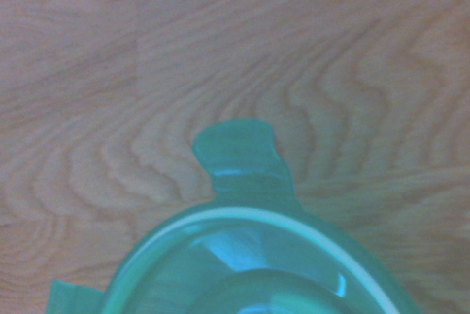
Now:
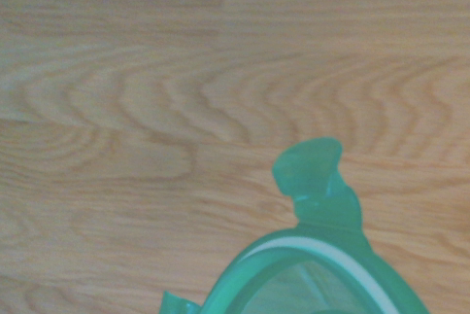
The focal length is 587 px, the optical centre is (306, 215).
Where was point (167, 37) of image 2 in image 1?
[97, 98]
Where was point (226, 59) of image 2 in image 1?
[147, 105]
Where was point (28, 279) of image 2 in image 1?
out of view
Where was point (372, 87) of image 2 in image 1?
[292, 91]
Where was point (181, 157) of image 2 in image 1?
[123, 232]
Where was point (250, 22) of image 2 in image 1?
[161, 54]
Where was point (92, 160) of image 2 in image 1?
[55, 254]
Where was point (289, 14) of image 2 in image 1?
[195, 29]
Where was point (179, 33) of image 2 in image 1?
[105, 90]
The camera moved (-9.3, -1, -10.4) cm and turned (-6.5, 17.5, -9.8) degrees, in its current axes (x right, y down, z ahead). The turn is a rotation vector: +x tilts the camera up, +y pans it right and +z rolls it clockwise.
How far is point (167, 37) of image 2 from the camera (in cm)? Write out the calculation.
Same point in image 1: (97, 98)
Lens distortion: small
With the camera's turn undone = (97, 98) rotated by (6.5, -17.5, 9.8) degrees = (-114, -61)
Disparity in x = -114 - 167 = -281 px
Pixels from centre = -114 - 306 = -420 px
Depth = (focal length × move right - pixels from centre × move ahead) / disparity = (587 × (-9.3) - (-420) × (-10.4)) / (-281) = (-5459.1 - 4368) / (-281) = -9827.1 / (-281) = 35.0 cm
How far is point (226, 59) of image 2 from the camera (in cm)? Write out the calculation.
Same point in image 1: (147, 105)
Lens distortion: small
With the camera's turn undone = (147, 105) rotated by (6.5, -17.5, 9.8) degrees = (-46, -35)
Disparity in x = -46 - 226 = -272 px
Pixels from centre = -46 - 306 = -352 px
Depth = (focal length × move right - pixels from centre × move ahead) / disparity = (587 × (-9.3) - (-352) × (-10.4)) / (-272) = (-5459.1 - 3660.8) / (-272) = -9119.9 / (-272) = 33.5 cm
